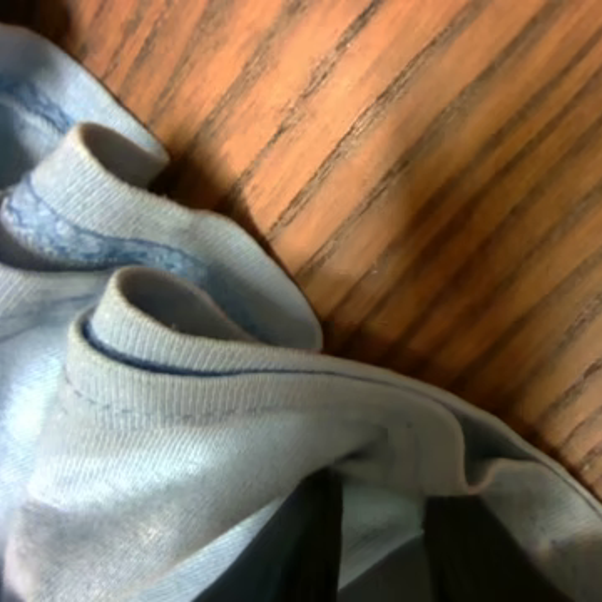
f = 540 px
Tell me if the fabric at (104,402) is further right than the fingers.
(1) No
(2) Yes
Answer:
(1)
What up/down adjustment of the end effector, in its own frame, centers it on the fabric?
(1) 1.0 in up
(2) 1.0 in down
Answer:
(1)
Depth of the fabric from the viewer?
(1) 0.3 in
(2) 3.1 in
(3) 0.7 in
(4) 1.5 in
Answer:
(2)
